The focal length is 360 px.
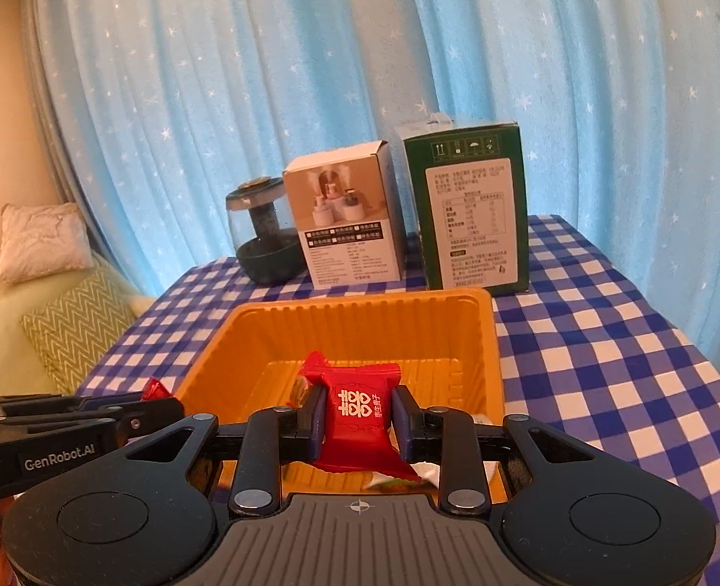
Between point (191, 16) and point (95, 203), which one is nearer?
point (191, 16)

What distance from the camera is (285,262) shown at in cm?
58.0

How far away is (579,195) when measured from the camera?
63.5 centimetres

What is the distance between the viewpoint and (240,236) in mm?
596

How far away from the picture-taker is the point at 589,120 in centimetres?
55.1

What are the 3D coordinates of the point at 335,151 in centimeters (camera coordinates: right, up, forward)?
(-3.5, 20.9, 51.2)

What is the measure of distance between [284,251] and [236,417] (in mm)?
296

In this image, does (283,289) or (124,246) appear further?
(124,246)

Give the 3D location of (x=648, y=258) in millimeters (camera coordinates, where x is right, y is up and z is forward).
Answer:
(638, 83, 616)

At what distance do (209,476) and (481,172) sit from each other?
37.9 centimetres

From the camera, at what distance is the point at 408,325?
0.357 metres

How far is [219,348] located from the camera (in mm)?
354

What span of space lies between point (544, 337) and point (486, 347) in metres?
0.123

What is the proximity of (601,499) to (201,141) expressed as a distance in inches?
40.65

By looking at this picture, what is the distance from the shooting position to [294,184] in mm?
486

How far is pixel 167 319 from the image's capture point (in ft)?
1.909

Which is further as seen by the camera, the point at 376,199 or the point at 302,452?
the point at 376,199
